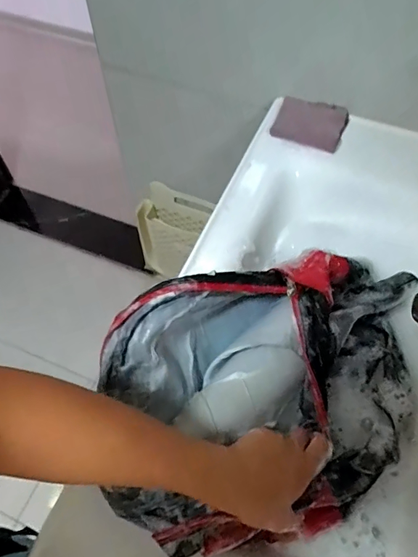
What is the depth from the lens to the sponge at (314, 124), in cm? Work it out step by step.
Opposite edges: (277, 113), (343, 132)
Actual size across the line of sight ≈ 11.7 cm
Size in the image = √((343 - 277)² + (132 - 113)²) = 69 px
Focal length ≈ 430 px
Depth = focal length · actual size / size in the image = 430 · 11.7 / 69 = 72.9 cm
